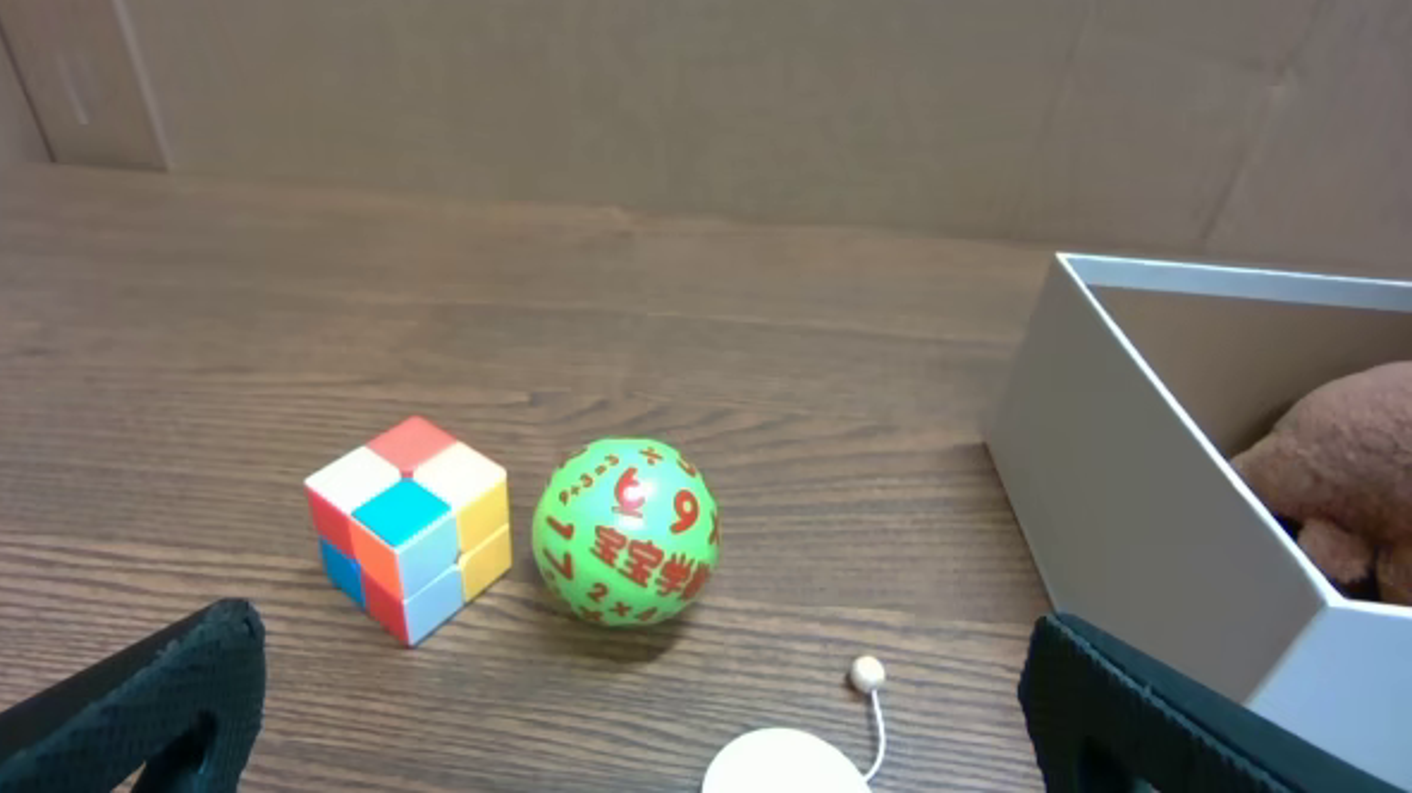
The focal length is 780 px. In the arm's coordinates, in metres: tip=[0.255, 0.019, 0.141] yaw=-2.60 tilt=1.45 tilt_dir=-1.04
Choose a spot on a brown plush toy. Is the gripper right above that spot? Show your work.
Brown plush toy: pixel (1324, 469)
Where the gripper would land: below the picture
Offset right in the picture ~ 0.274 m
Offset up in the picture ~ 0.171 m
Picture right, in the arm's axes = (cos(yaw), sin(yaw)) = (cos(-2.60), sin(-2.60)) = (-0.857, -0.516)
Picture up, in the arm's axes = (-sin(yaw), cos(yaw)) = (0.516, -0.857)
Move = offset right * picture right + offset up * picture up = 0.274 * (-0.857, -0.516) + 0.171 * (0.516, -0.857) = (-0.147, -0.288) m
Goal = tip + move = (0.255, 0.019) + (-0.147, -0.288) = (0.108, -0.269) m
Length of the move = sqrt((-0.147)**2 + (-0.288)**2) = 0.323 m
Lined up (within 0.02 m)? 0.323 >= 0.02, so no
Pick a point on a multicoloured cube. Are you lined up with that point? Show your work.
Multicoloured cube: pixel (412, 495)
Where the gripper would land: below the picture
Offset right in the picture ~ -0.073 m
Offset up in the picture ~ 0.133 m
Picture right, in the arm's axes = (cos(yaw), sin(yaw)) = (cos(-2.60), sin(-2.60)) = (-0.857, -0.516)
Picture up, in the arm's axes = (-sin(yaw), cos(yaw)) = (0.516, -0.857)
Move = offset right * picture right + offset up * picture up = -0.073 * (-0.857, -0.516) + 0.133 * (0.516, -0.857) = (0.131, -0.076) m
Goal = tip + move = (0.255, 0.019) + (0.131, -0.076) = (0.386, -0.057) m
Length of the move = sqrt(0.131**2 + (-0.076)**2) = 0.151 m
Lined up (within 0.02 m)? 0.151 >= 0.02, so no
